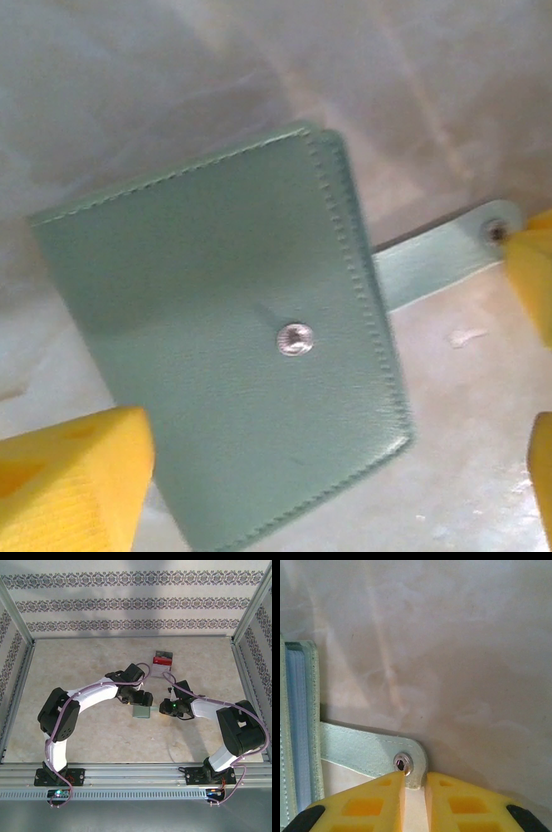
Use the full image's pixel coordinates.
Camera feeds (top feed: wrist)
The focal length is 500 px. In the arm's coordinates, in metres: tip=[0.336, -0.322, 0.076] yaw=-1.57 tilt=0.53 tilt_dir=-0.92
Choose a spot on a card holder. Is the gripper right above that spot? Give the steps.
Card holder: pixel (219, 326)
Where the gripper would land: (277, 366)
Error right in the image ≈ -0.014 m
Error up in the image ≈ 0.012 m
Image right, in the arm's axes = (cos(yaw), sin(yaw)) = (cos(-1.57), sin(-1.57)) = (0.001, -1.000)
Image up, in the arm's axes = (-sin(yaw), cos(yaw)) = (1.000, 0.001)
Move = error right * image right + error up * image up = -0.014 * (0.001, -1.000) + 0.012 * (1.000, 0.001) = (0.012, 0.014) m
New position = tip + move = (0.336, -0.322) + (0.012, 0.014) = (0.348, -0.308) m
Distance to move = sqrt(0.012^2 + 0.014^2) = 0.018 m
Lined up (within 0.02 m)? 0.018 < 0.02, so yes
